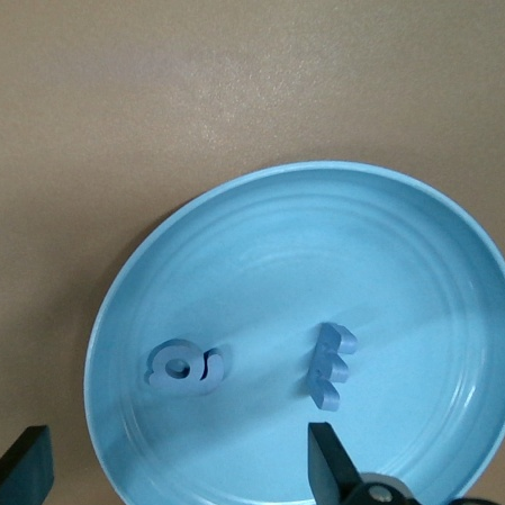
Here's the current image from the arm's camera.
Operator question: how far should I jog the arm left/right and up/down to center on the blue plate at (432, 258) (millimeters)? The in-plane displacement between the gripper axis and the blue plate amounts to 113 millimeters to the right and 62 millimeters up.
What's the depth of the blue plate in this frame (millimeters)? Looking through the camera, the blue plate is about 197 millimeters away.
